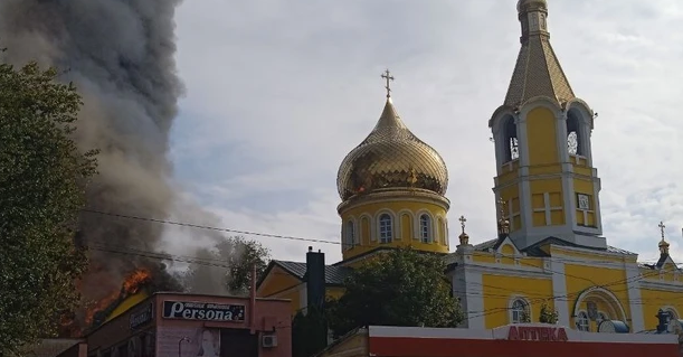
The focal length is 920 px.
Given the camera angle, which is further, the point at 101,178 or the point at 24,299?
the point at 101,178

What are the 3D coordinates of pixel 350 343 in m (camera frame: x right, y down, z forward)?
(0.25, 4.47, 25.19)

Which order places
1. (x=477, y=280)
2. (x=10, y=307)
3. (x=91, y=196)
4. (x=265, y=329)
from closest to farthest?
(x=10, y=307), (x=265, y=329), (x=477, y=280), (x=91, y=196)

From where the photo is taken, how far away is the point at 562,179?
48.9 m

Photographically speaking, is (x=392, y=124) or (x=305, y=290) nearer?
(x=305, y=290)

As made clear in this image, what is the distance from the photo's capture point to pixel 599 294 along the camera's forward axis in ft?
154

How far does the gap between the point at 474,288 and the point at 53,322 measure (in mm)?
18924

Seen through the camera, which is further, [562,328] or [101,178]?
[101,178]

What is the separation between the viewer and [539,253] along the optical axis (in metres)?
46.2

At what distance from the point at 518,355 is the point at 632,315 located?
74.4 ft

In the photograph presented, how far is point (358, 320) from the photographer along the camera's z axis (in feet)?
131

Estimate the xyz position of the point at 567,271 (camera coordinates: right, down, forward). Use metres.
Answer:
(11.28, 4.63, 46.03)

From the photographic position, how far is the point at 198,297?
33.6m

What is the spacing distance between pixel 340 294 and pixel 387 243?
688 centimetres

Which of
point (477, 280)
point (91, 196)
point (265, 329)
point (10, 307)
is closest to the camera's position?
point (10, 307)

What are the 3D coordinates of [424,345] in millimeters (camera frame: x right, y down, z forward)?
(2256, 4537, 25197)

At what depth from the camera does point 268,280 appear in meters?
49.2

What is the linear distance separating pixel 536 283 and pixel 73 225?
892 inches

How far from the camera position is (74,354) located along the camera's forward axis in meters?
35.9

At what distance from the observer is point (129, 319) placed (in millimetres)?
36091

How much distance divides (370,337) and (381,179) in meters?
27.9

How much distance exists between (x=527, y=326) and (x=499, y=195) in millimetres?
24909

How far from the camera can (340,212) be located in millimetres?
54001
